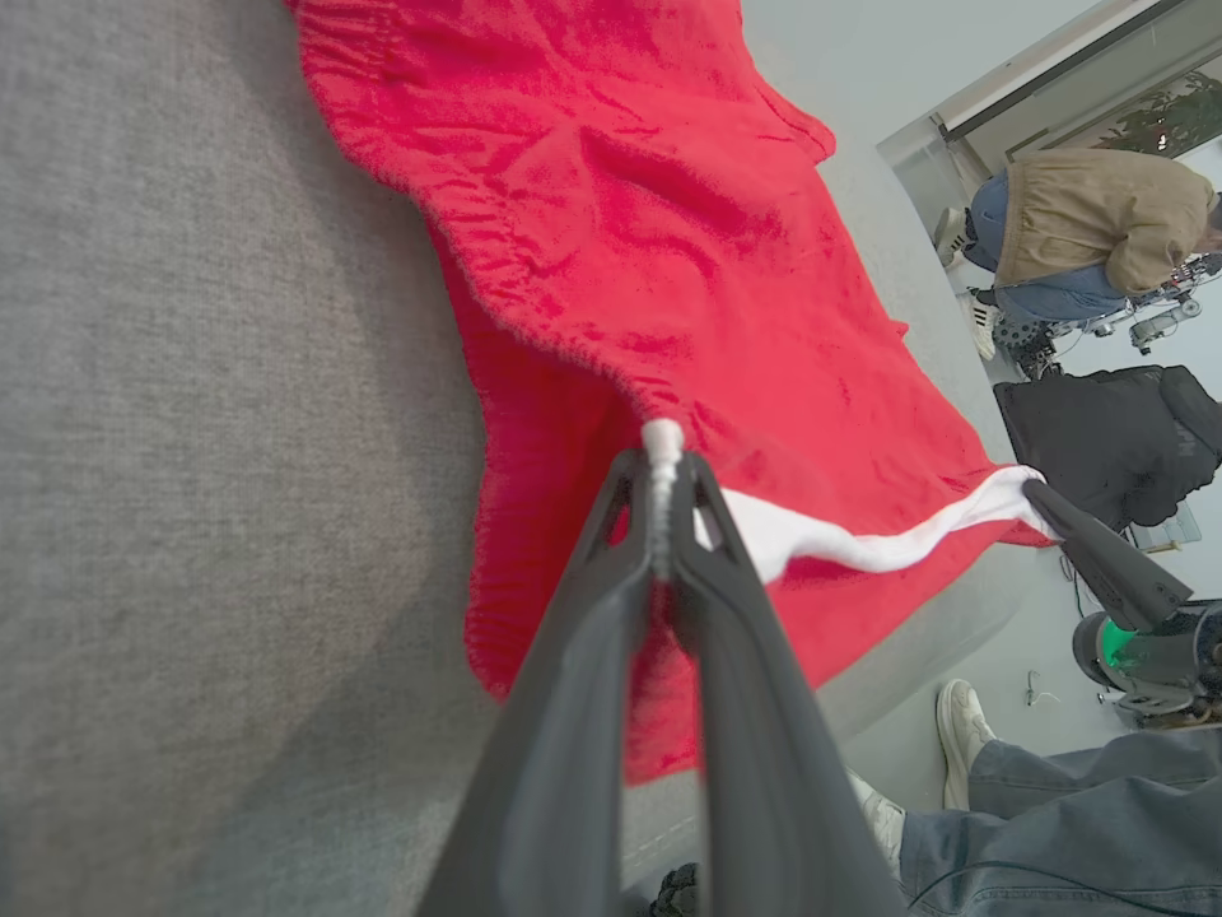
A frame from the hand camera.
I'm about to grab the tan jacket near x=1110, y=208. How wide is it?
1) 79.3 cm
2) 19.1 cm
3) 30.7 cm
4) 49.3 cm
3
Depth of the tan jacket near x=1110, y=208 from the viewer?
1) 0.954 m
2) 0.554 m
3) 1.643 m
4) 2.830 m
3
